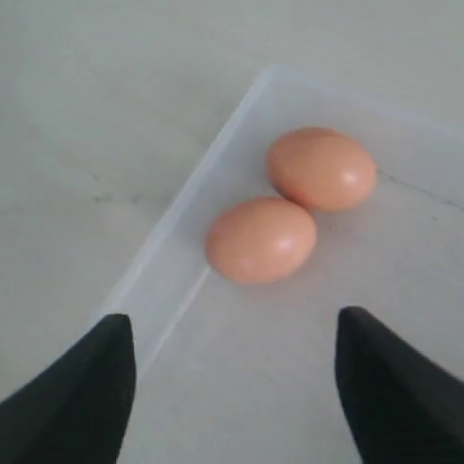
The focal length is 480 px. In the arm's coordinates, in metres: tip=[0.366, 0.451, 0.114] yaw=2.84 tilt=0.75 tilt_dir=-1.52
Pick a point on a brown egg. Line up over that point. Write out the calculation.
Brown egg: at (260, 241)
Spot straight below the gripper: (303, 365)
Offset right in the picture ~ -0.013 m
Offset up in the picture ~ 0.056 m
Picture right, in the arm's axes = (cos(yaw), sin(yaw)) = (cos(2.84), sin(2.84)) = (-0.955, 0.297)
Picture up, in the arm's axes = (-sin(yaw), cos(yaw)) = (-0.297, -0.955)
Move = offset right * picture right + offset up * picture up = -0.013 * (-0.955, 0.297) + 0.056 * (-0.297, -0.955) = (-0.004, -0.057) m
Goal = tip + move = (0.366, 0.451) + (-0.004, -0.057) = (0.362, 0.394) m
Distance to move = sqrt((-0.004)**2 + (-0.057)**2) = 0.057 m
Lined up already (within 0.02 m)? 0.057 >= 0.02, so no
